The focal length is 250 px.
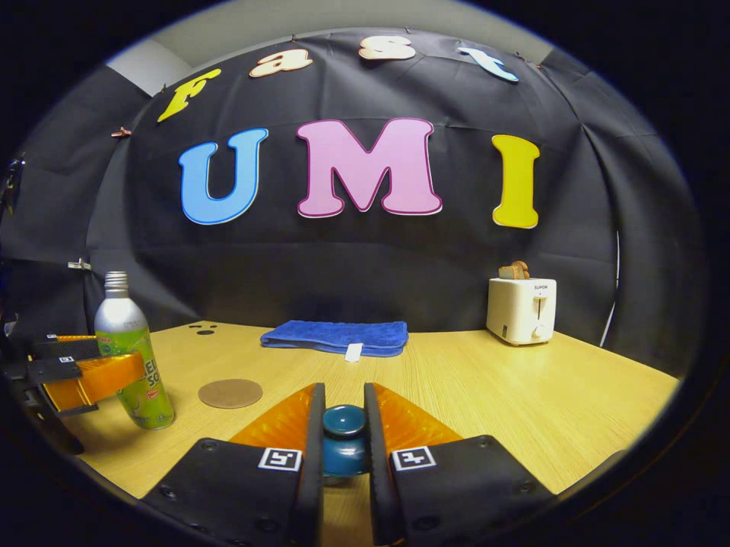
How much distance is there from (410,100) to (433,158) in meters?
0.23

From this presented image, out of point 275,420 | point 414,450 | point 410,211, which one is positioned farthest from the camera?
point 410,211

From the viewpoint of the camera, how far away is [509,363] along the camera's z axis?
39.1 cm

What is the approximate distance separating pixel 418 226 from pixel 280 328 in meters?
0.50

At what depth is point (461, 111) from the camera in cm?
52.3

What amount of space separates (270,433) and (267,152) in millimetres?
727

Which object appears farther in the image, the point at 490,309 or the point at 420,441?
the point at 490,309

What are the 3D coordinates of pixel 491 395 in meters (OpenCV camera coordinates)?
(0.191, 0.199, 0.281)

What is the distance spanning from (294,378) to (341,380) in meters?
0.08

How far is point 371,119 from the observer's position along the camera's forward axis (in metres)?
0.55

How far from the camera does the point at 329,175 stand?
0.59m

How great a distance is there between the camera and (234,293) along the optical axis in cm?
69.4

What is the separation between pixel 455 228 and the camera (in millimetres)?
622

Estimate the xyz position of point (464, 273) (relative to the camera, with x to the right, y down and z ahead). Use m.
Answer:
(0.284, 0.000, 0.655)

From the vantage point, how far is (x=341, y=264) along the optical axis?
0.66m

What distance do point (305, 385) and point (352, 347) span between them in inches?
7.60

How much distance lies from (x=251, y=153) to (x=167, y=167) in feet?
1.14

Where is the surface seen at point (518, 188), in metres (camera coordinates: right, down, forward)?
(0.444, -0.277, 0.558)

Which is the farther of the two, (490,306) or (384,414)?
(490,306)

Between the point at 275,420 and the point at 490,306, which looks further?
the point at 490,306

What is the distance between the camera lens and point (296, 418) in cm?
9.3

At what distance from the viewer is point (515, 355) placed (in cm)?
43.0

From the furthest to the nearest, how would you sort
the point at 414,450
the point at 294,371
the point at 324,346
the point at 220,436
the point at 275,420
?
the point at 324,346
the point at 294,371
the point at 220,436
the point at 275,420
the point at 414,450
